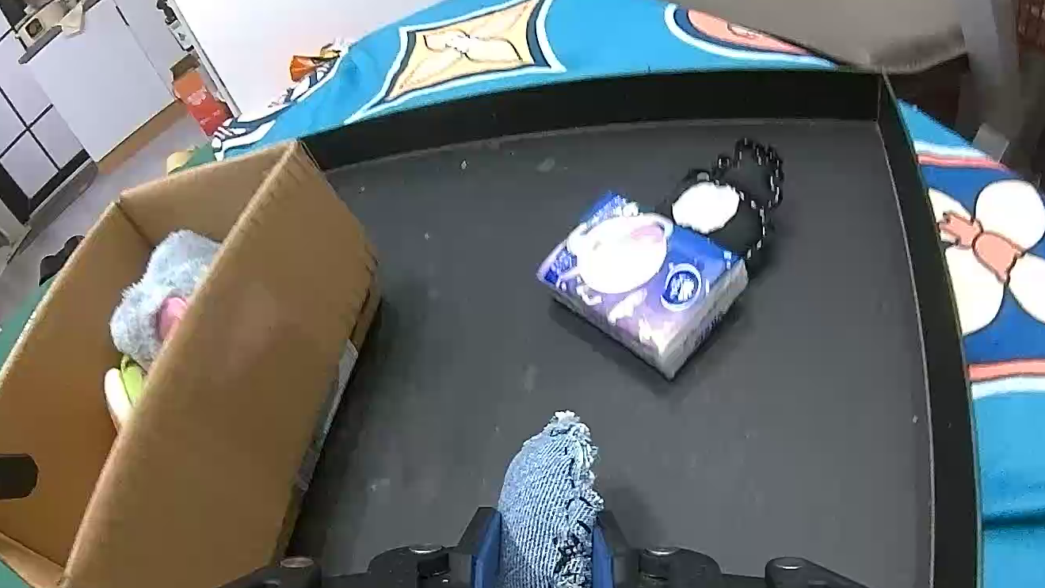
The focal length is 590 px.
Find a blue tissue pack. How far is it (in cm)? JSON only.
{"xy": [650, 280], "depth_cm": 22.4}
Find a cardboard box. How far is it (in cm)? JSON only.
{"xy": [131, 524], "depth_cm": 15.2}
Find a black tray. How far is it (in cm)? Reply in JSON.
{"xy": [813, 431], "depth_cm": 19.9}
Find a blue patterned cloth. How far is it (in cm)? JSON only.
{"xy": [549, 502], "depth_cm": 13.4}
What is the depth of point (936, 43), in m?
0.37
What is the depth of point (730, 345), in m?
0.23
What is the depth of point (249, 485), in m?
0.20
